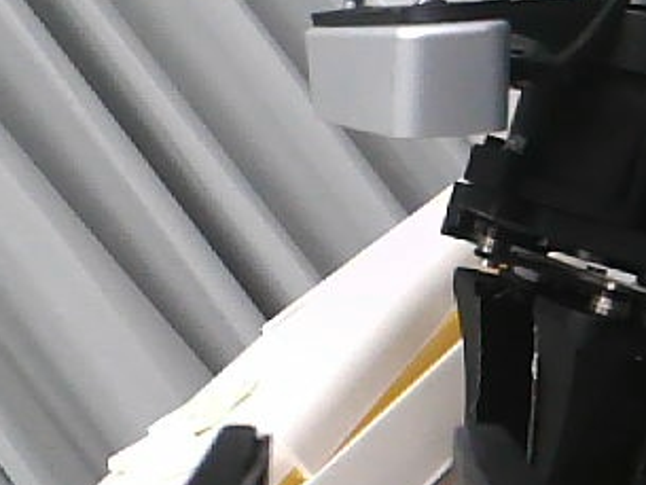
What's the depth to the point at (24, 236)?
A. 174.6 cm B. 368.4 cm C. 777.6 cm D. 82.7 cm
D

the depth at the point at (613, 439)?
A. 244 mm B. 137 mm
A

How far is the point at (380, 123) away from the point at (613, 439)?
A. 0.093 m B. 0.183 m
A

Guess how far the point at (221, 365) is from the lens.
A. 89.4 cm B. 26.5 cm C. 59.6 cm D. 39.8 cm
A

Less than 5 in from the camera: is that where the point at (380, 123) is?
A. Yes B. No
B

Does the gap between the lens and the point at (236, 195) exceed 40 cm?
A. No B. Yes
B

